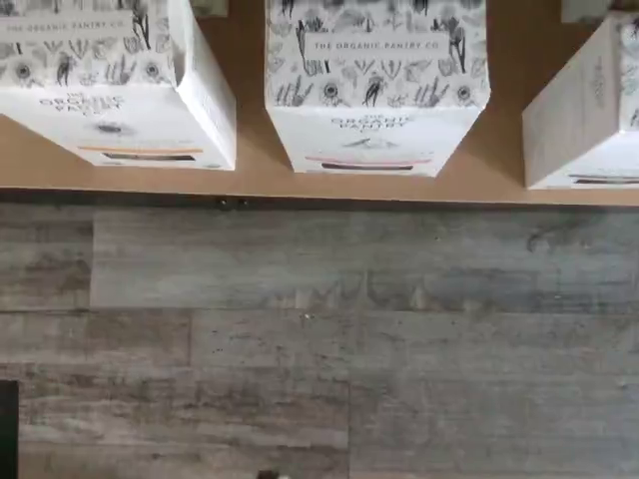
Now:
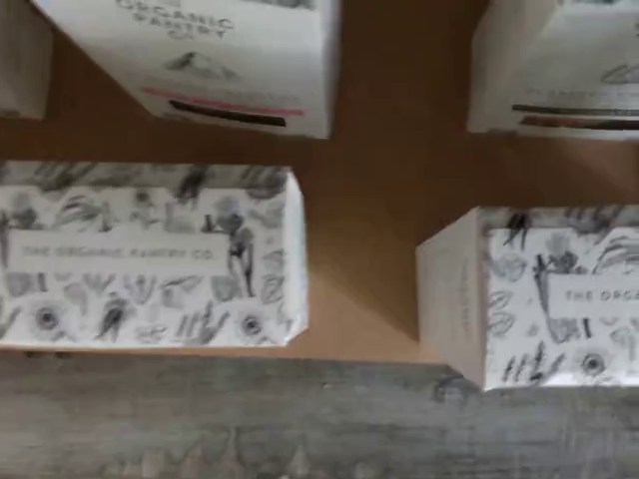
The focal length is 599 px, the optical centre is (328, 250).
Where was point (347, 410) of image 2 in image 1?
[456, 258]
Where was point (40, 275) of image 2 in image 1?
[327, 62]
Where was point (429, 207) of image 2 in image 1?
[532, 82]
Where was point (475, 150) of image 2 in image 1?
[568, 37]
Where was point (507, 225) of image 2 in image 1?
[632, 22]
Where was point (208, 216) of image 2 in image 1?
[436, 19]
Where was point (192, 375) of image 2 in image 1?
[331, 231]
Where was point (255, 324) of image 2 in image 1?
[466, 91]
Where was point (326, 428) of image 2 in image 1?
[440, 272]
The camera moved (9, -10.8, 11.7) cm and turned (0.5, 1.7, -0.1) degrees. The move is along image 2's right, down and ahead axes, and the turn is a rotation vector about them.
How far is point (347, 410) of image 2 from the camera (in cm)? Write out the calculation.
In image 1: (456, 258)
Lens distortion: small
Corrected for the turn = (456, 258) rotated by (-0.5, -1.7, 0.1) degrees = (438, 263)
Shift in y = 263 - 410 = -147 px
Pixels from centre = 263 - 250 = 13 px
Depth = (focal length · move down - pixels from centre · move ahead) / shift = (599 · (-10.8) - 13 · 11.7) / (-147) = (-6469.2 - 152.1) / (-147) = -6621.3 / (-147) = 45.0 cm
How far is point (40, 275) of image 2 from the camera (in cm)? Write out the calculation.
In image 1: (327, 62)
Lens distortion: small
Corrected for the turn = (327, 62) rotated by (-0.5, -1.7, 0.1) degrees = (310, 68)
Shift in x = 310 - 40 = 270 px
Pixels from centre = 310 - 328 = -18 px
Depth = (focal length · move right - pixels from centre · move ahead) / shift = (599 · 9 - (-18) · 11.7) / 270 = (5391 - (-210.6)) / 270 = 5601.6 / 270 = 20.7 cm
